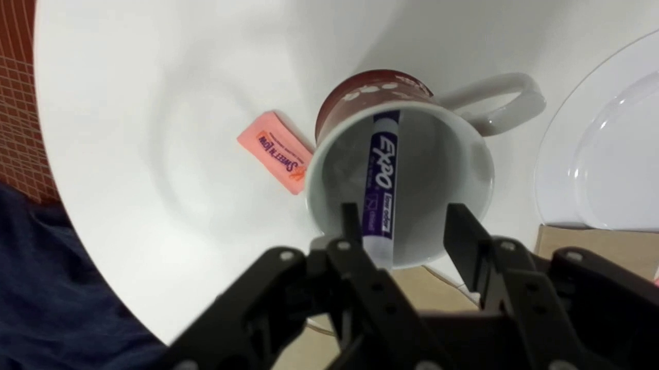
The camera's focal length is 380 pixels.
depth from camera for the point at (235, 312)
A. 6 centimetres
B. 9 centimetres
Answer: B
closest to cam between the point at (69, 339) and the point at (568, 88)?
A. the point at (568, 88)
B. the point at (69, 339)
Answer: A
Which is closer to where the photo was taken from, the point at (121, 28) or the point at (195, 343)?
A. the point at (121, 28)
B. the point at (195, 343)
Answer: B
At what distance from the camera does the point at (429, 337) appear?
A. 4 centimetres
B. 8 centimetres
C. 14 centimetres
Answer: B
How far off is the point at (205, 329) from whoever took this picture?
A. 16 centimetres
B. 9 centimetres
C. 3 centimetres
D. 5 centimetres
Answer: B
